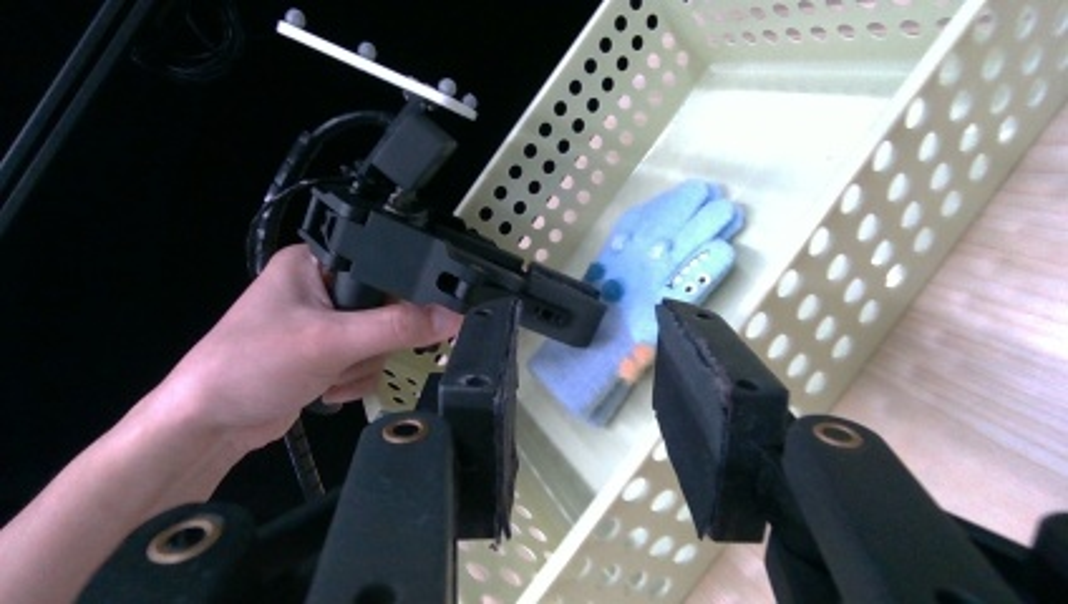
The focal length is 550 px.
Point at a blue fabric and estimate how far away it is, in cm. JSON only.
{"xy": [666, 257], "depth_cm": 26.7}
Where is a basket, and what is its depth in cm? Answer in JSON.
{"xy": [862, 109], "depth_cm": 25.1}
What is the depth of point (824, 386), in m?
0.19
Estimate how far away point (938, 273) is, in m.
0.20
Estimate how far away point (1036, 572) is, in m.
0.05
